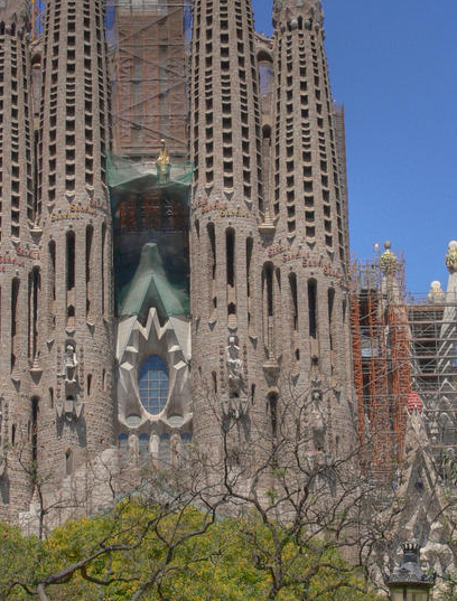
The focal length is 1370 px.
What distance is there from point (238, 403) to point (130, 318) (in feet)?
25.6

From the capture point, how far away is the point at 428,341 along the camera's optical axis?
249 feet

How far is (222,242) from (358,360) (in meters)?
10.3

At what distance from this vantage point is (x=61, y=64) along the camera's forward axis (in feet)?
206

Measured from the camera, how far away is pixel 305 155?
62532 millimetres

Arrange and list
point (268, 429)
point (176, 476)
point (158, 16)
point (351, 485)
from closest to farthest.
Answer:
point (351, 485) < point (176, 476) < point (268, 429) < point (158, 16)

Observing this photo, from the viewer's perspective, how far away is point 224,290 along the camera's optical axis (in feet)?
195

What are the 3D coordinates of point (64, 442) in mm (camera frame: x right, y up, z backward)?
(-6866, -5953, -56877)

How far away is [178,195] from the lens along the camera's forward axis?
65.9 metres

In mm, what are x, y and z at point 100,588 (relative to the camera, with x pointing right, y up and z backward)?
(-3020, -6785, -31981)

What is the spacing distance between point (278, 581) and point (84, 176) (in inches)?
1674

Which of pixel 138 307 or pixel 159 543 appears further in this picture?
pixel 138 307

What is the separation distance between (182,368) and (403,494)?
11413mm

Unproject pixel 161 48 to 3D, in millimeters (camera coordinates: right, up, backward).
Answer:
(-3374, 12710, -69251)

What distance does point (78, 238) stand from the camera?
5983cm

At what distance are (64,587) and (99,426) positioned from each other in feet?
92.3

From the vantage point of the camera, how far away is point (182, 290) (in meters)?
64.4

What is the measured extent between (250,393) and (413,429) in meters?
9.58

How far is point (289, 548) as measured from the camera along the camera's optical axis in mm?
33292

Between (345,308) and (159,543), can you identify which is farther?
(345,308)

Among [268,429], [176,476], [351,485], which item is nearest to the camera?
[351,485]

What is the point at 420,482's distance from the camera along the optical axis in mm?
62401

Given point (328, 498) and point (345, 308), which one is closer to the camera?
point (328, 498)
